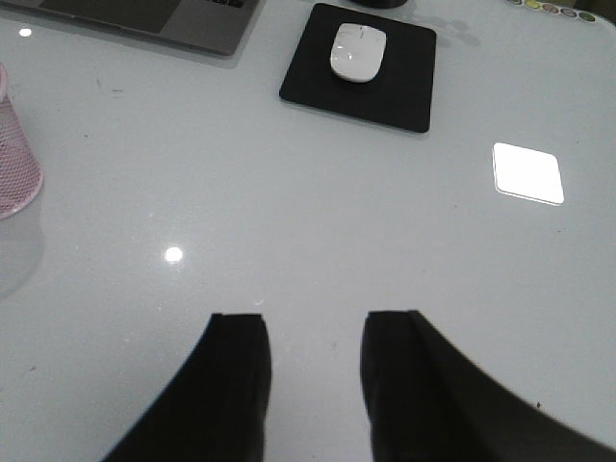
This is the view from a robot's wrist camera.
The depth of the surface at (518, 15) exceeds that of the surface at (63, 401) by 0.383 m.
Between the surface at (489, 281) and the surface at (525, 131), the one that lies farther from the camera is the surface at (525, 131).
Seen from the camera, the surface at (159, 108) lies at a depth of 0.470 m.
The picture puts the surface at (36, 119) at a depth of 0.438 m.
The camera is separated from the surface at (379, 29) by 0.610 m.
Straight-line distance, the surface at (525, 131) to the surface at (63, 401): 0.501 m.
